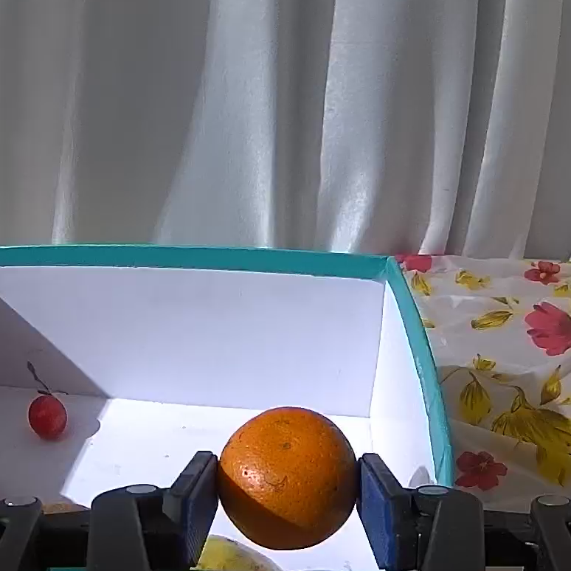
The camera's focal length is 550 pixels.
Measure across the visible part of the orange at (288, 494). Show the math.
Physical span ≈ 3.5 cm
Edges: (288, 406), (288, 550)
Span in the image = 550 − 406 = 144 px
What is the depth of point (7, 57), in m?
0.389
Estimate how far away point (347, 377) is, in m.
0.334
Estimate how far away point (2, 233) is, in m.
0.482
